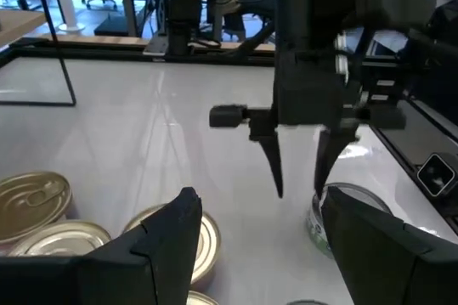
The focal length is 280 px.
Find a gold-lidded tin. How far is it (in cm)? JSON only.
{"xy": [209, 245], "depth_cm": 23.5}
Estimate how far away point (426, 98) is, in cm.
246.4
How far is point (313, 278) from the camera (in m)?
0.27
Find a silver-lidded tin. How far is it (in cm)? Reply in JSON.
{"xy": [314, 211], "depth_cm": 28.9}
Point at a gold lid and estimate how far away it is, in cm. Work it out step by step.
Position in the image: (69, 238)
Endpoints: (23, 238), (109, 237)
Apparent size = sqrt((109 - 23)^2 + (238 - 237)^2) = 86 px
Real size ≈ 6.8 cm
Depth = focal length * real size / apparent size = 280 * 6.8 / 86 = 22.1 cm
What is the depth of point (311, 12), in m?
0.22
